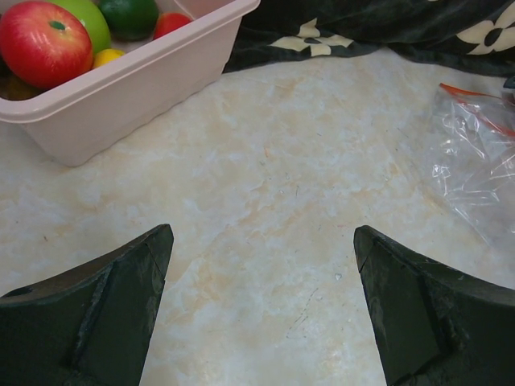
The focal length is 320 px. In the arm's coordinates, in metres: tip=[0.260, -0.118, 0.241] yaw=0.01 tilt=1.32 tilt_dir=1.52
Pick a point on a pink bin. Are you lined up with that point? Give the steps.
Pink bin: at (76, 120)
Where the gripper would land if it went straight down: (218, 295)
Offset right in the picture ≈ -0.147 m
Offset up in the picture ≈ 0.132 m
Picture right, in the arm's axes = (cos(yaw), sin(yaw)) = (cos(0.01), sin(0.01)) = (1.000, 0.010)
Picture up, in the arm's axes = (-sin(yaw), cos(yaw)) = (-0.010, 1.000)
Move = offset right × picture right + offset up × picture up = -0.147 × (1.000, 0.010) + 0.132 × (-0.010, 1.000) = (-0.148, 0.131) m
Target = tip + move = (0.260, -0.118) + (-0.148, 0.131) = (0.112, 0.013) m
Length of the move = √((-0.148)² + 0.131²) = 0.198 m
Lined up (within 0.02 m)? 0.198 ≥ 0.02, so no
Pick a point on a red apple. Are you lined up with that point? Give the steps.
Red apple: at (45, 43)
Where the gripper would land if it went straight down: (218, 295)
Offset right in the picture ≈ -0.183 m
Offset up in the picture ≈ 0.200 m
Picture right, in the arm's axes = (cos(yaw), sin(yaw)) = (cos(0.01), sin(0.01)) = (1.000, 0.010)
Picture up, in the arm's axes = (-sin(yaw), cos(yaw)) = (-0.010, 1.000)
Move = offset right × picture right + offset up × picture up = -0.183 × (1.000, 0.010) + 0.200 × (-0.010, 1.000) = (-0.185, 0.198) m
Target = tip + move = (0.260, -0.118) + (-0.185, 0.198) = (0.075, 0.080) m
Length of the move = √((-0.185)² + 0.198²) = 0.271 m
Lined up (within 0.02 m)? 0.271 ≥ 0.02, so no
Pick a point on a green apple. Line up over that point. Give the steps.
Green apple: at (93, 15)
Where the gripper would land if it went straight down: (218, 295)
Offset right in the picture ≈ -0.171 m
Offset up in the picture ≈ 0.294 m
Picture right, in the arm's axes = (cos(yaw), sin(yaw)) = (cos(0.01), sin(0.01)) = (1.000, 0.010)
Picture up, in the arm's axes = (-sin(yaw), cos(yaw)) = (-0.010, 1.000)
Move = offset right × picture right + offset up × picture up = -0.171 × (1.000, 0.010) + 0.294 × (-0.010, 1.000) = (-0.174, 0.292) m
Target = tip + move = (0.260, -0.118) + (-0.174, 0.292) = (0.086, 0.174) m
Length of the move = √((-0.174)² + 0.292²) = 0.340 m
Lined up before moving (within 0.02 m)? 0.340 ≥ 0.02, so no
